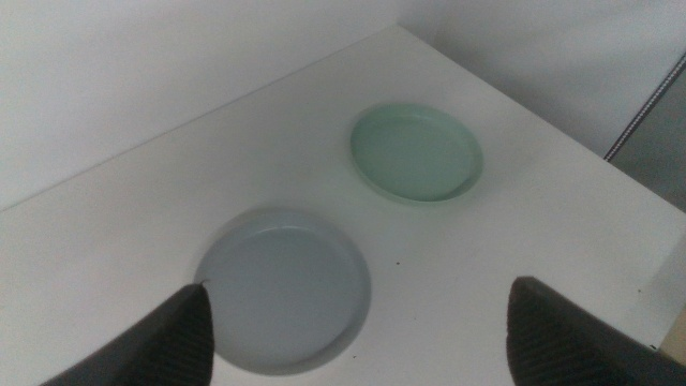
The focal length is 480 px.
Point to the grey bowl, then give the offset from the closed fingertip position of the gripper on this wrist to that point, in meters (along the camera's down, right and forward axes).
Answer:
[284,290], offset (0.074, -0.073, 0.408)

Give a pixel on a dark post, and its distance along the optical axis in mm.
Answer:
[649, 102], 776 mm

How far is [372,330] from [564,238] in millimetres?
281

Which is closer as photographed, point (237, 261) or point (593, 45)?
point (237, 261)

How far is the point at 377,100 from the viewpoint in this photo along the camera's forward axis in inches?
29.58

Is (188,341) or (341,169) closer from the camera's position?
(188,341)

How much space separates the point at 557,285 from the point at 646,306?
103 millimetres

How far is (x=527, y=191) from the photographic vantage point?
0.660m

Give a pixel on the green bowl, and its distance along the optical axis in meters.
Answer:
(416, 150), 0.688 meters

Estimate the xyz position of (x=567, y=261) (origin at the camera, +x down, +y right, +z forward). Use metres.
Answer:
(0.080, 0.267, 0.593)

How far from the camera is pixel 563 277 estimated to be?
578 millimetres

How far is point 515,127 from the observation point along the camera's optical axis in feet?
2.435

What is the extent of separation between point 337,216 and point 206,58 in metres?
0.269

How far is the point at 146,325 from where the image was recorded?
0.094 metres

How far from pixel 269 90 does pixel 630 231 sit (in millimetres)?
541

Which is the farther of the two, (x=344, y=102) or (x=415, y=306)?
(x=344, y=102)

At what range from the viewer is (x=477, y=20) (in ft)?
3.062

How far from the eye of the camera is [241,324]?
0.499 m

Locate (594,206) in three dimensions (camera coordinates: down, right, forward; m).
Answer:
(0.015, 0.330, 0.653)

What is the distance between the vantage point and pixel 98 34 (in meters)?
0.515
